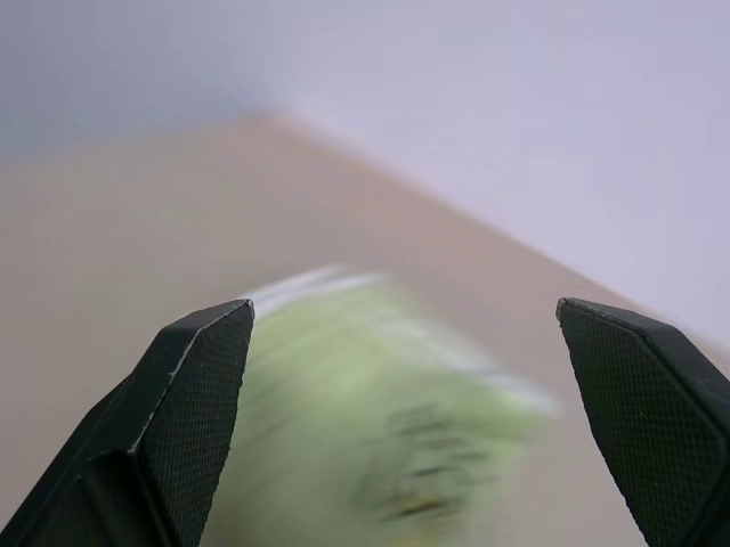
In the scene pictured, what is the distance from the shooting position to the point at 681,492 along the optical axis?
6.3 centimetres

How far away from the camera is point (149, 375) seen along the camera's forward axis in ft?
0.215

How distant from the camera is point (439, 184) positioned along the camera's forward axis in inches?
21.86

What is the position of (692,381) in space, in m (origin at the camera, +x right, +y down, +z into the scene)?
(0.047, 0.015, 0.064)

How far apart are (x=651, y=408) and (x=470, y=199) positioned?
502 mm

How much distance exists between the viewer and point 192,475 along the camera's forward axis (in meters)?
0.069

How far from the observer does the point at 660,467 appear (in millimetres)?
68

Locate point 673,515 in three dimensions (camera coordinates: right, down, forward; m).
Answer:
(0.045, 0.035, 0.065)

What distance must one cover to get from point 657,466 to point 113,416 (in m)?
0.080

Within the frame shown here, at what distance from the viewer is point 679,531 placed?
6.4 cm

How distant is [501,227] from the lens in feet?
1.819

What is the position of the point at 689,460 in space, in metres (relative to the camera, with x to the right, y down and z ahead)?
(0.045, 0.026, 0.062)

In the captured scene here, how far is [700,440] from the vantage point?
60 mm

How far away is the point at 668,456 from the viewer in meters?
0.066
